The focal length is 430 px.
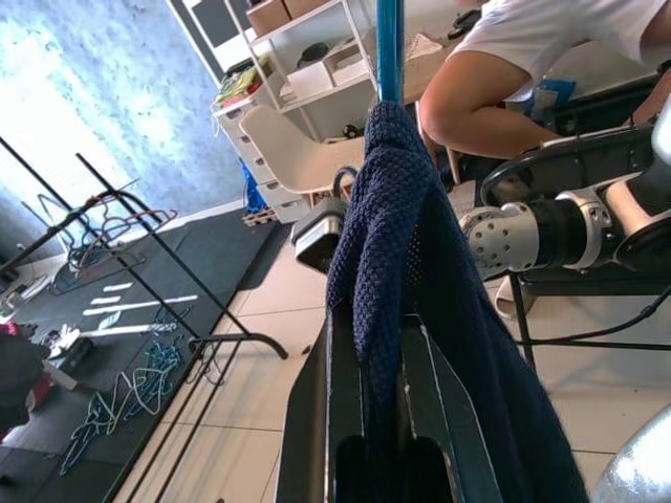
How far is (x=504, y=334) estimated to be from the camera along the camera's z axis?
0.142m

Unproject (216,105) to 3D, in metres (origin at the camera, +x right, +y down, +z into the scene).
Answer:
(-0.564, -0.662, 1.952)

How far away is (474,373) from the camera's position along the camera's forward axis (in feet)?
0.337

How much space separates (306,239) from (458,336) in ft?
0.750

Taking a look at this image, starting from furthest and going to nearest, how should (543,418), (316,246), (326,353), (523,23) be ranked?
(523,23) > (316,246) > (543,418) > (326,353)

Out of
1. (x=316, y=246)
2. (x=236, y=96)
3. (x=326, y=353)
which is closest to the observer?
(x=326, y=353)

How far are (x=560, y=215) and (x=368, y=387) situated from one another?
0.350 meters

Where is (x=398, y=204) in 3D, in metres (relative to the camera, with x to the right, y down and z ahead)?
(0.012, -0.009, 0.083)

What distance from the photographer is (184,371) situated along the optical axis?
1725mm

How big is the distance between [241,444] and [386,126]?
1.455 metres

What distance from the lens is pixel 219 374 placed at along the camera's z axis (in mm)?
1686

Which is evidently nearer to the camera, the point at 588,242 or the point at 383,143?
the point at 383,143

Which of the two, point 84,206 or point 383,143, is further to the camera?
point 84,206

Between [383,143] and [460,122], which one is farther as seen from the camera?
[460,122]

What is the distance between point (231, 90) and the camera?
194.7 cm

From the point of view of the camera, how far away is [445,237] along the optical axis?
101 mm

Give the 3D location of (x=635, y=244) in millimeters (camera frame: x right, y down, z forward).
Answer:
(228, -3, 325)

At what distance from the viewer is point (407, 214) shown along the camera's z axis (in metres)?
0.084

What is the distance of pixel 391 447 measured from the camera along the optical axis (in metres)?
0.069

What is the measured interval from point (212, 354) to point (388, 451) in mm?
1811

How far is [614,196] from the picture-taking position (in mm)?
349

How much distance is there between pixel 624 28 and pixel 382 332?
1139mm
